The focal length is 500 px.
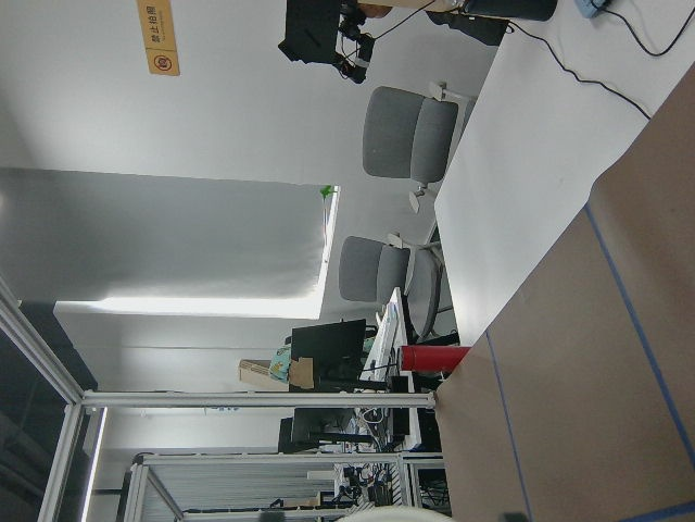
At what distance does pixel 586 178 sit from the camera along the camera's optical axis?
906 mm

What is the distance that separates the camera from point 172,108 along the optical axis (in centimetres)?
282.0

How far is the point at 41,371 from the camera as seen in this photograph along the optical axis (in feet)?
3.457

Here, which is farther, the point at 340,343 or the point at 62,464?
the point at 340,343

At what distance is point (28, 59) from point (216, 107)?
941 mm

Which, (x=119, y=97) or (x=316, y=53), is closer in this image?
(x=316, y=53)

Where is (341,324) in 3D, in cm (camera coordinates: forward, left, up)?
(212.3, 3.1, -27.6)

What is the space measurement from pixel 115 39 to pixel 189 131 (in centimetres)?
61.5

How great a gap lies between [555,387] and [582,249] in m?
0.226

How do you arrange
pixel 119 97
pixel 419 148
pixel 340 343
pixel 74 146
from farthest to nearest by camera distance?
pixel 74 146
pixel 119 97
pixel 419 148
pixel 340 343

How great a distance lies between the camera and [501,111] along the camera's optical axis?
1.258 meters

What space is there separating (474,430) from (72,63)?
103.37 inches

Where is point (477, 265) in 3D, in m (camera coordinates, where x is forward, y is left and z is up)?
(1.379, -0.353, -0.018)

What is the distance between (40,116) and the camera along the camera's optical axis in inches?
110.46

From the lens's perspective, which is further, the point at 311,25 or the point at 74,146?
the point at 74,146

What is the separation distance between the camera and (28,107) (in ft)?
9.027

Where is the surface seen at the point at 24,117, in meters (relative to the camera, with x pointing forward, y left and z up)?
(2.807, 1.820, 0.792)

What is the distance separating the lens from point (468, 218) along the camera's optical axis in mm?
1453

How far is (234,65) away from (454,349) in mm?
2044

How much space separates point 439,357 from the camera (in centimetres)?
126.3

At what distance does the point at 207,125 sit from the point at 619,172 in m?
2.636

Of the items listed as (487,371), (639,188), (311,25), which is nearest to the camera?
(639,188)

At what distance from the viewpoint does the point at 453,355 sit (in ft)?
4.160
